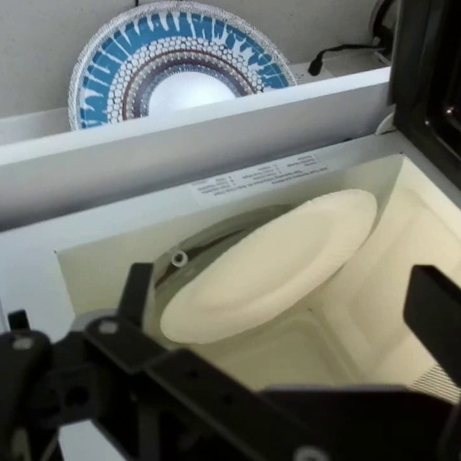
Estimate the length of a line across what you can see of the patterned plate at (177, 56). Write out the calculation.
Actual span ≈ 35.8 cm
Edge pixels: (72, 75), (264, 35)
Span in pixels = √((264 - 72)² + (75 - 35)²) = 196 px
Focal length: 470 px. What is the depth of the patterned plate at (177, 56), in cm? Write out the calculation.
Distance = focal length × actual span / span in pixels = 470 × 35.8 / 196 = 85.8 cm
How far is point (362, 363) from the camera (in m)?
0.571
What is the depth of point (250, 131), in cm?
38.4
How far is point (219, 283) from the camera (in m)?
0.434
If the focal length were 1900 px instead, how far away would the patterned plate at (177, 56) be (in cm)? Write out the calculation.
Distance = focal length × actual span / span in pixels = 1900 × 35.8 / 196 = 347.0 cm
